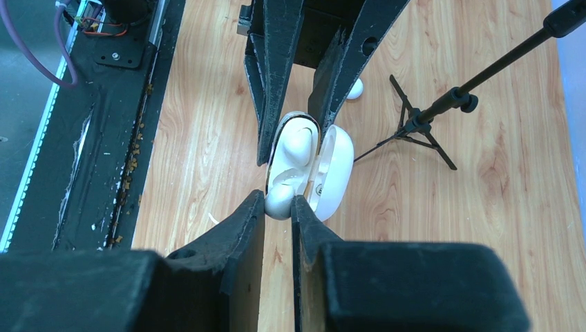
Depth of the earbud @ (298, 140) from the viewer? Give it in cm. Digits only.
14.7
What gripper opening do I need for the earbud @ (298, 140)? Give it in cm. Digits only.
1.3
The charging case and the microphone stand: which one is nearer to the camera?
charging case
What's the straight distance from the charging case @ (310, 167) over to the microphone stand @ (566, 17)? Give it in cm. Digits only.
22.8
